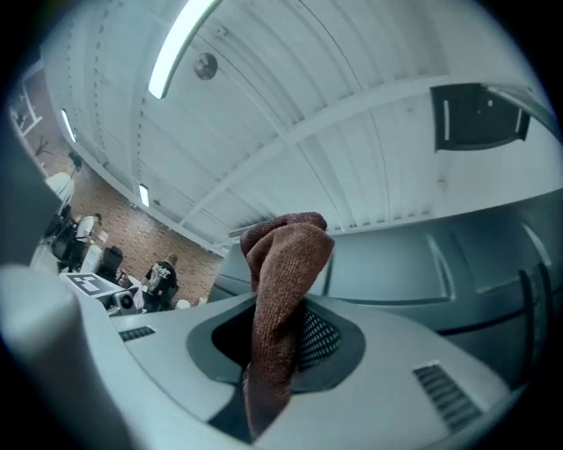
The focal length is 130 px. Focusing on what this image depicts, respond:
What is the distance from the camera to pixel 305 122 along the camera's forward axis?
0.90 meters

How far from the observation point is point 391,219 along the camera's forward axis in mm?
1645

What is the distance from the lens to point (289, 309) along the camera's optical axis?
7.0cm

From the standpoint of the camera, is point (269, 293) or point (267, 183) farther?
point (267, 183)

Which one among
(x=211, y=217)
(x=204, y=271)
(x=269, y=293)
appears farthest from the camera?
(x=204, y=271)

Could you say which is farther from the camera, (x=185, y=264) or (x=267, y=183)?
(x=185, y=264)

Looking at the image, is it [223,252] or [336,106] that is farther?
[223,252]

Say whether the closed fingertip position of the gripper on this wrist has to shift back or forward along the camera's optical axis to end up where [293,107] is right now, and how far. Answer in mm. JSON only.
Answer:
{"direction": "forward", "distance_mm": 781}

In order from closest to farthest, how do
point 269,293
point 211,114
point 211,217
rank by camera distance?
point 269,293, point 211,114, point 211,217

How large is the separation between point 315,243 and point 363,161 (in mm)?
1454

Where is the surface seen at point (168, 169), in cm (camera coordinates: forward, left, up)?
(178.9, 194.3, 96.8)

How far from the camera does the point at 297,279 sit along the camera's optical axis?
0.07 m

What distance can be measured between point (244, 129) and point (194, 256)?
3.99 meters

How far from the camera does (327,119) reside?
807 mm

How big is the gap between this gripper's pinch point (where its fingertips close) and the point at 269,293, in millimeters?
36

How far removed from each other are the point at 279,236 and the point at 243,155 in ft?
5.25

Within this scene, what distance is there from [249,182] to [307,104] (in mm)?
1190

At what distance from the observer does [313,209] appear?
75.89 inches

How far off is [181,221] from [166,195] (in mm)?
998

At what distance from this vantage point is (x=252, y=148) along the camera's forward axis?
4.274ft

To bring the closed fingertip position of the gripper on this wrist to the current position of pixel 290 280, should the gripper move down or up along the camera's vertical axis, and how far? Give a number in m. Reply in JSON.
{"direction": "up", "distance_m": 0.020}

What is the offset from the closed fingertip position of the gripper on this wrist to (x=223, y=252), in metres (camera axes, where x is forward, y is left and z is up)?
(4.260, 1.977, -0.911)

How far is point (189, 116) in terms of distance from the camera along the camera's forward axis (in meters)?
1.03

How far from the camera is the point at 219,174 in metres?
1.73

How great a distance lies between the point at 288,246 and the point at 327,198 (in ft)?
5.69

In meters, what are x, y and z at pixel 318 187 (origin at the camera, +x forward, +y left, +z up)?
(1.558, -0.464, 0.459)

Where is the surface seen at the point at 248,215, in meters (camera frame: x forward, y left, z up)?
(2.501, 0.622, 0.178)
